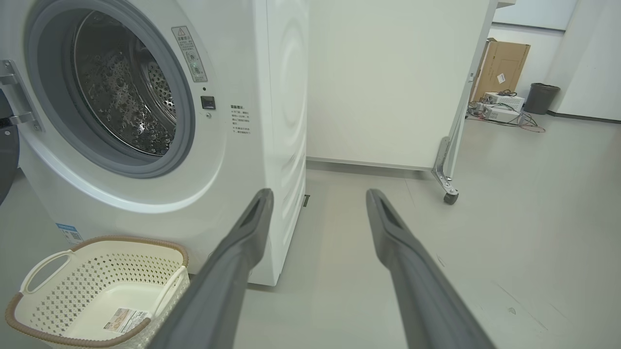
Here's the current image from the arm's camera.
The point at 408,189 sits 1.086 meters from the camera.
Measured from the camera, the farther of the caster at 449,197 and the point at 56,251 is the caster at 449,197.
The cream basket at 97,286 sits 0.568 meters from the camera.
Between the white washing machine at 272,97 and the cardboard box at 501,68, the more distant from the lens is the cardboard box.
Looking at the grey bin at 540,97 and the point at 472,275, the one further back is the grey bin at 540,97.
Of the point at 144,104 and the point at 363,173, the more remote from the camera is the point at 363,173.
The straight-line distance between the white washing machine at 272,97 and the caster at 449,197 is 0.874 meters.
